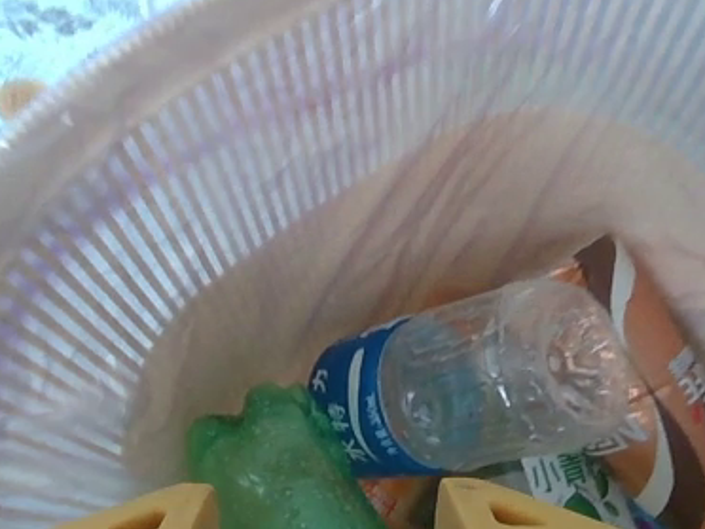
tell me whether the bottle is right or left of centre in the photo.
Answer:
Right.
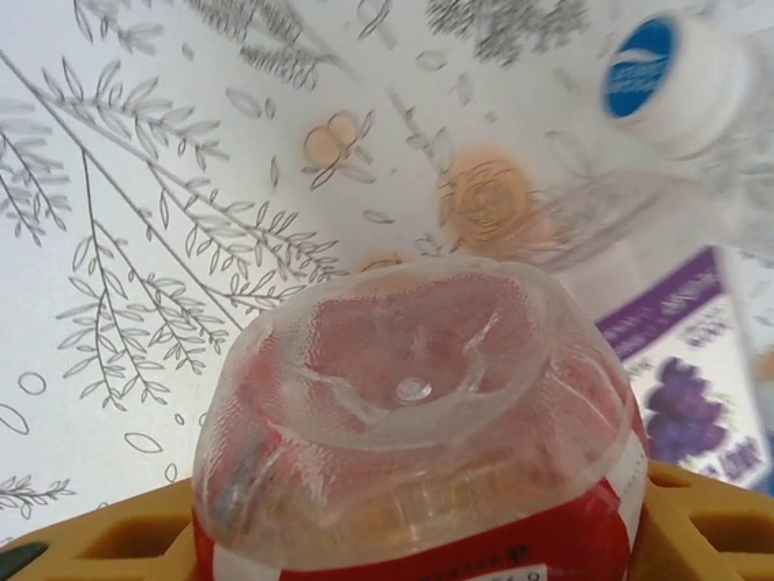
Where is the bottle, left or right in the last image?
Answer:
Right.
